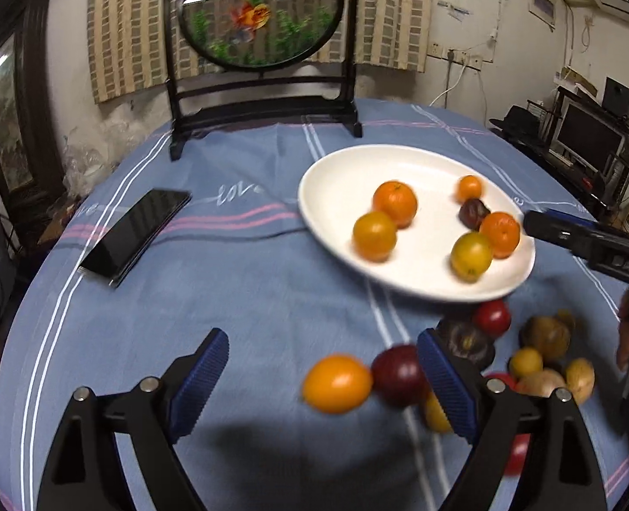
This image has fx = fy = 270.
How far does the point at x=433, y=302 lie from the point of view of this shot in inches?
7.9 inches.

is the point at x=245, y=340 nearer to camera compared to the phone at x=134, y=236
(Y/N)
Y.

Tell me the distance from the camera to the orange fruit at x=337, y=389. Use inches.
5.0 inches.

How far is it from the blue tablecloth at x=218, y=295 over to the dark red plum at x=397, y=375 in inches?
5.7 inches.

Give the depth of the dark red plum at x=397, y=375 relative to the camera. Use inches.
5.1 inches.

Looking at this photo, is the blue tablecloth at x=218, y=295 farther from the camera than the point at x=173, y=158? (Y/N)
N.

